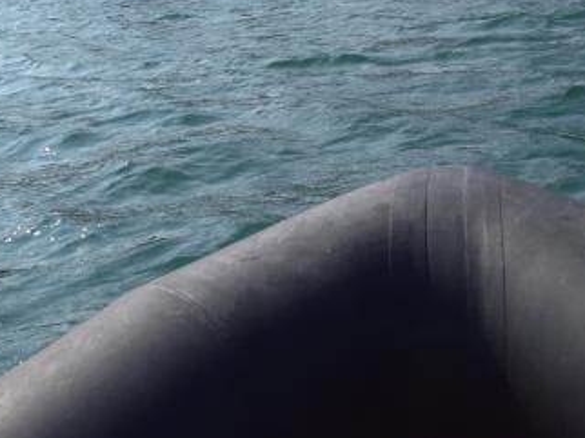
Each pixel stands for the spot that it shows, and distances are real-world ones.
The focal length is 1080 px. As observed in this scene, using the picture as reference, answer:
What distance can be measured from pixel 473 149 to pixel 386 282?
223 inches

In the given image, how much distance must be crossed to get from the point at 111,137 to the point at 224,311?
7.49 metres

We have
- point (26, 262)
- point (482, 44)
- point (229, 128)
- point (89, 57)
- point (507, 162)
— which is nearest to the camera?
point (26, 262)

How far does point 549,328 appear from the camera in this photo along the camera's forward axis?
2.62 meters

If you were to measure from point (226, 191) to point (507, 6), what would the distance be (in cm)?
999

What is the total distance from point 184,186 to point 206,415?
18.1 ft

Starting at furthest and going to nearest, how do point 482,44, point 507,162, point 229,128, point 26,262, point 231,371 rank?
point 482,44
point 229,128
point 507,162
point 26,262
point 231,371

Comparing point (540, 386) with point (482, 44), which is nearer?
point (540, 386)

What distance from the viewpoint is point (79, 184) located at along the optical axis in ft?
27.0

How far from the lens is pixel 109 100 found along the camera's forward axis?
1183 cm

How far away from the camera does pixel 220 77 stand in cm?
1257

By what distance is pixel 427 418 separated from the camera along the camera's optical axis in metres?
2.92

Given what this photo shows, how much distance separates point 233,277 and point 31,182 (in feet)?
19.7

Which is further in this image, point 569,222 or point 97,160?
point 97,160

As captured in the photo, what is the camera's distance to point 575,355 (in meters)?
2.57

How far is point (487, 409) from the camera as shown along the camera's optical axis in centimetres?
283

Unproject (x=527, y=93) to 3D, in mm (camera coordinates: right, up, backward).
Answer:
(2150, 1155, -10085)

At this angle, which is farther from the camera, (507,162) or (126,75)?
(126,75)

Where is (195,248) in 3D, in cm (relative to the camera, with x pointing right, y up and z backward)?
(-59, -18, -657)

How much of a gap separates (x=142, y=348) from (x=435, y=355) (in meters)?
0.78

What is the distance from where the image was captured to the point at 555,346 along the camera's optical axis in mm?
2610

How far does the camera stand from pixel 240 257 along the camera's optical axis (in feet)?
9.09

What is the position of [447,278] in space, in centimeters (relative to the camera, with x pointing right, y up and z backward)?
(39, -15, -276)
